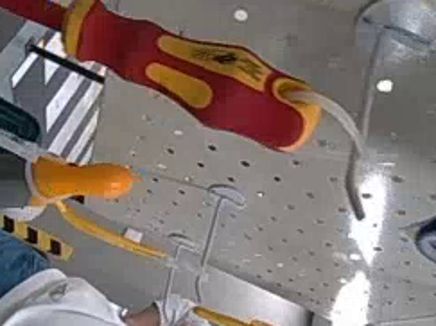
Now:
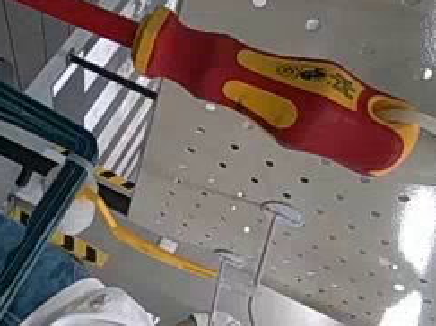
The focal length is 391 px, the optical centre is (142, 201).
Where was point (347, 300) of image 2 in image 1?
[292, 278]
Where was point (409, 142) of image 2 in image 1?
[311, 120]
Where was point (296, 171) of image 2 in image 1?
[237, 154]
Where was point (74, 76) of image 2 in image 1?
[34, 66]
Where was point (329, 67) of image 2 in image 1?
[241, 52]
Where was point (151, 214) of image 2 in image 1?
[105, 200]
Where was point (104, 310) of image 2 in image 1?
[66, 300]
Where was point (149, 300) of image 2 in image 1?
[119, 292]
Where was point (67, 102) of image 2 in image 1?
[27, 93]
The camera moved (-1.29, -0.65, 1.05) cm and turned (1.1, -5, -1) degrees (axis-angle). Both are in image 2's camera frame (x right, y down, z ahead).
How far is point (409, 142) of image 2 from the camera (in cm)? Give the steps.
Match in image 1: (311, 120)
Lens distortion: small
With the camera's turn undone = (311, 120) rotated by (-1.1, 5, 1) degrees = (354, 128)
Disparity in x = 354 − 409 = -55 px
Pixels from centre = 354 − 142 = 212 px
Depth = (focal length × move right − pixels from centre × move ahead) / disparity = (391 × (-1.29) − 212 × 1.05) / (-55) = (-504.39 − 222.6) / (-55) = -726.99 / (-55) = 13.2 cm
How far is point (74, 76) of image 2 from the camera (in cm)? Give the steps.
Match in image 1: (34, 66)
Lens distortion: small
With the camera's turn undone = (34, 66) rotated by (-1.1, 5, 1) degrees = (73, 75)
Disparity in x = 73 − 74 = -1 px, too small to triangulate
Depth by eye ≈ 247.4 cm
